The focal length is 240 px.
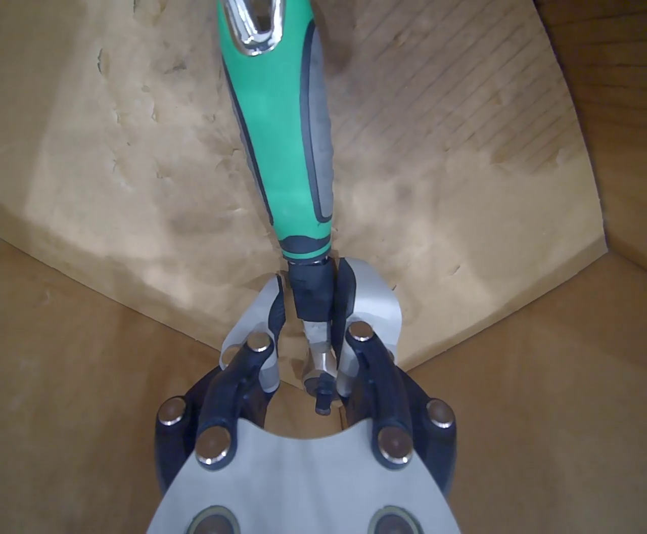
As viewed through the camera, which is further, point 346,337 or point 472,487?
point 472,487

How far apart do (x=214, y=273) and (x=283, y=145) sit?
0.08m

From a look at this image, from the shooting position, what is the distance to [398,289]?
5.50 inches

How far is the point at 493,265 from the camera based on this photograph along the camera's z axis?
0.431 ft

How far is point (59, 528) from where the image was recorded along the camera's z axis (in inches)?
3.19

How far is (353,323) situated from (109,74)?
122mm

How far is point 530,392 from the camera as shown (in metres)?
0.13

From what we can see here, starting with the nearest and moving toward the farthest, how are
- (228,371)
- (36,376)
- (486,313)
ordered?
(228,371)
(36,376)
(486,313)

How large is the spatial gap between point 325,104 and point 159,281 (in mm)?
119

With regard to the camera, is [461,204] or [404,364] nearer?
[461,204]

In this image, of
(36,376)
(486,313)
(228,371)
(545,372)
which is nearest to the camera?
(228,371)

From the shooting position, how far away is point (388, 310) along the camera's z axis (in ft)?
0.32

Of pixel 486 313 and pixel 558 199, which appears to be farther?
pixel 486 313

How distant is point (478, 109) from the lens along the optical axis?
86mm

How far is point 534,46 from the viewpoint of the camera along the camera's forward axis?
0.07 metres

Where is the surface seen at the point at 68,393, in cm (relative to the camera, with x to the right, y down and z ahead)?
(-10.8, 5.3, 10.6)

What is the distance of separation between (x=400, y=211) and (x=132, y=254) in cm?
13.0

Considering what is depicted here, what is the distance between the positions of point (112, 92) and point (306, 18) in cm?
7.5

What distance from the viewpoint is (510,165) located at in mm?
99

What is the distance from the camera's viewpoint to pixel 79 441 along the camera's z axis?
0.10 meters

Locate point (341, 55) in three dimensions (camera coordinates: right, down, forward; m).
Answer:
(0.011, -0.073, 0.077)

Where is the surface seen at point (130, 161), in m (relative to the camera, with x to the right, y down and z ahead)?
(-0.071, -0.045, 0.094)

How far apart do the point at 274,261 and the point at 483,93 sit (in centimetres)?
11.3
